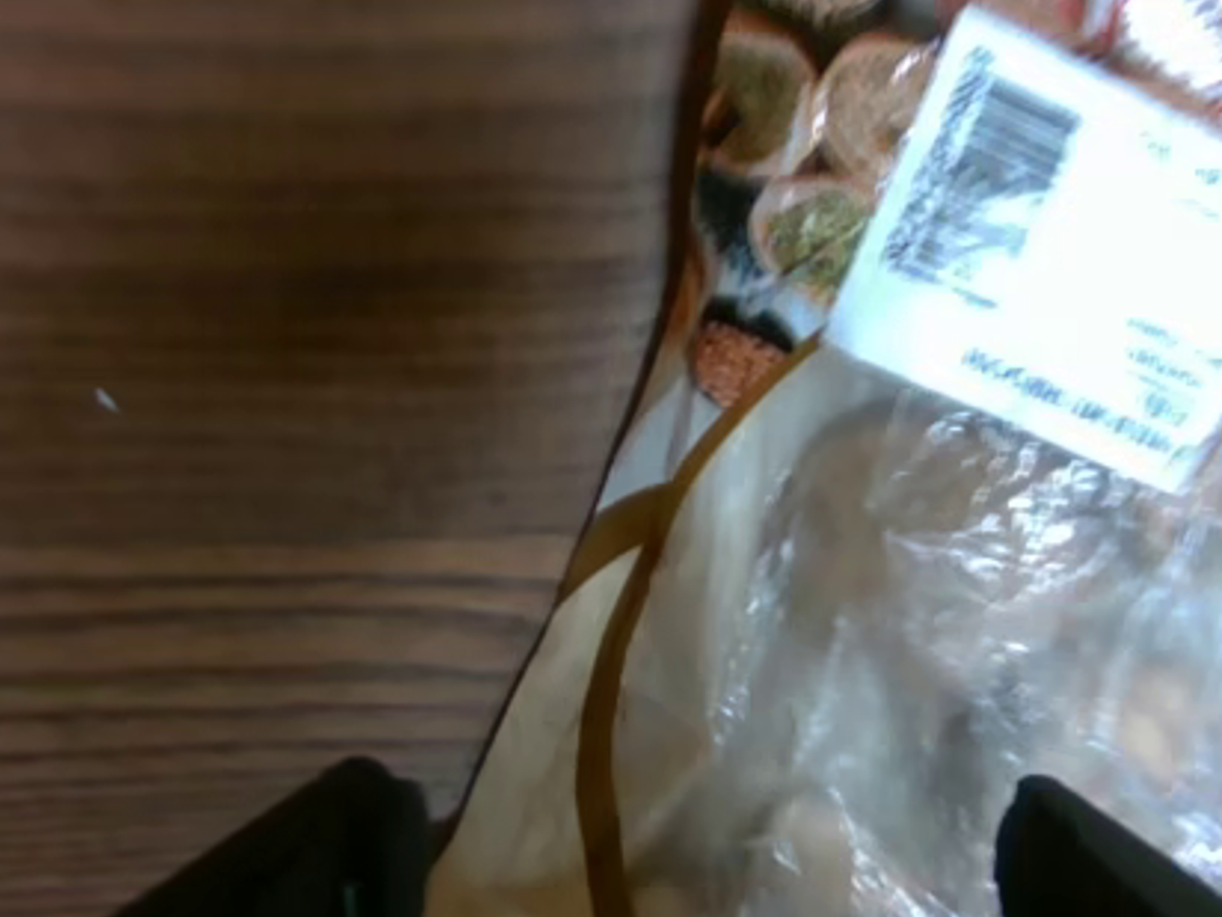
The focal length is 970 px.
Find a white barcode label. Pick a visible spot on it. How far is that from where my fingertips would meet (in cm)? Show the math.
Where the fingertips would meet: at (691, 815), depth ~ 9.5 cm
White barcode label: at (1084, 268), depth ~ 11.0 cm
Ahead = object depth - fingertip depth = 11.0 - 9.5 = 1.5 cm
Right of the fingertips ~ 4.5 cm
Down from the fingertips ~ -5.7 cm
Straight-line distance = sqrt(ahead**2 + right**2 + down**2) = sqrt(1.5**2 + 4.5**2 + (-5.7)**2) = 7.4 cm
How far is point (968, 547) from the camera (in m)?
0.121
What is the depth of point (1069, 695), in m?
0.129
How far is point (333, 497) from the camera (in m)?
0.141
